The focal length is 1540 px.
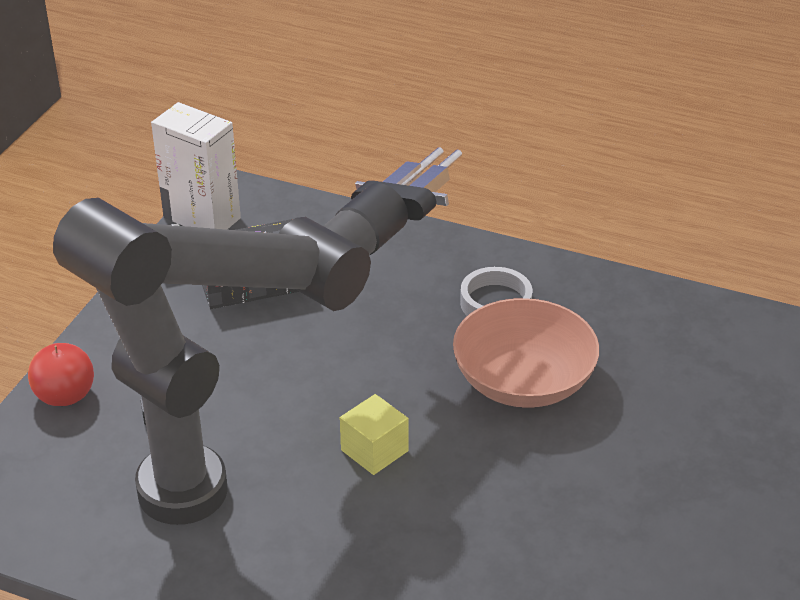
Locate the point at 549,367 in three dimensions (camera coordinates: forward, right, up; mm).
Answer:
(1932, 187, -84)

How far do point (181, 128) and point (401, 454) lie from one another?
1.836ft

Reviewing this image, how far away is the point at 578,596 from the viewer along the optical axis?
166.1 centimetres

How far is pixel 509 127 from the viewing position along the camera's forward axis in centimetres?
358.2

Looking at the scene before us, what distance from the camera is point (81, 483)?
1790 mm

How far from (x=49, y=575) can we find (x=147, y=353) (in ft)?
0.966

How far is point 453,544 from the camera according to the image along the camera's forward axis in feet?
5.636

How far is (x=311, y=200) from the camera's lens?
220.9 cm

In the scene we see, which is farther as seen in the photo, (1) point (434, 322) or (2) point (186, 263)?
(1) point (434, 322)

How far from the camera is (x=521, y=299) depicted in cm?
195.1

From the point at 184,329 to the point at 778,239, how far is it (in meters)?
1.666

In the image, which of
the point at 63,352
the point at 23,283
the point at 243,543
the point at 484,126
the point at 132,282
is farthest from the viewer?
the point at 484,126

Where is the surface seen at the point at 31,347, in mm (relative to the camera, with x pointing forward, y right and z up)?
(3006, -717, -92)

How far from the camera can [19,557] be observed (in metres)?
1.706

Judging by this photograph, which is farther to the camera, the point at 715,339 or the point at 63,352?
the point at 715,339

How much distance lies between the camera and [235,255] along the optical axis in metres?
1.589

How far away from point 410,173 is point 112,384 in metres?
0.454
